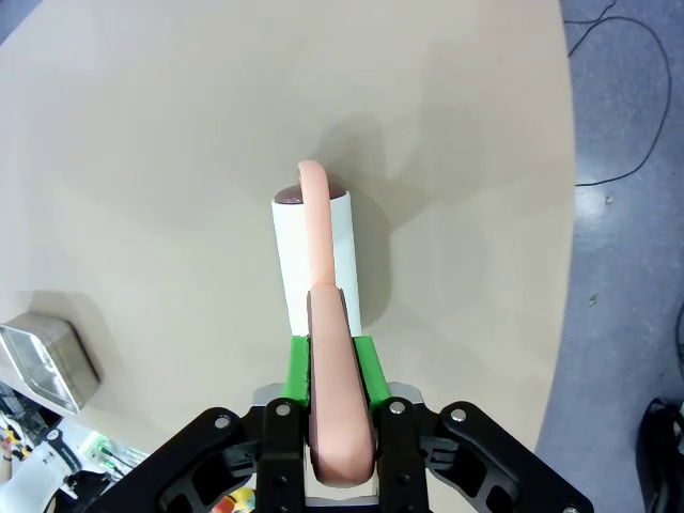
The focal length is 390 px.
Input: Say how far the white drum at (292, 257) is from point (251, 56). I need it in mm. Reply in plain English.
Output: distance from the white drum at (292, 257) to point (251, 56) is roughly 133 millimetres
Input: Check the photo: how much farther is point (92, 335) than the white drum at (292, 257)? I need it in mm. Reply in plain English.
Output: The depth gap between the white drum at (292, 257) and the farther point (92, 335) is 180 millimetres.
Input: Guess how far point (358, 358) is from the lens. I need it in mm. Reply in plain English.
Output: The camera is separated from point (358, 358) by 147 millimetres.
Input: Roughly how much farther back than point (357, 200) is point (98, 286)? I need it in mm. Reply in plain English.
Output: With point (357, 200) set to zero depth, point (98, 286) sits at 114 millimetres.
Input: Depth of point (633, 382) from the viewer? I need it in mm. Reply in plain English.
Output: Point (633, 382) sits 1127 millimetres from the camera.
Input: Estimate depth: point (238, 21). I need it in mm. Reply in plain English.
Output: From where the picture was taken, point (238, 21) is about 213 millimetres away.
